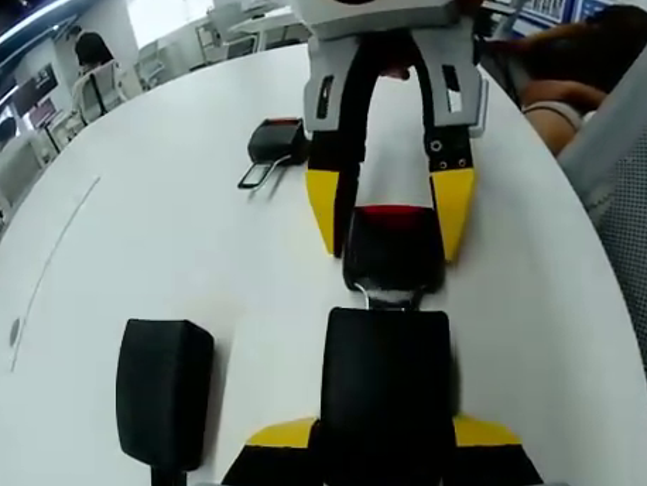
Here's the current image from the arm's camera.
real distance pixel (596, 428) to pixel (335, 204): 7.4 inches
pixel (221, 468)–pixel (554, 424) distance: 6.4 inches
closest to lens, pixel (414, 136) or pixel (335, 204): pixel (335, 204)
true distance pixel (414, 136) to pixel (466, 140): 4.9 inches
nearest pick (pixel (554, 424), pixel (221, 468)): pixel (554, 424)
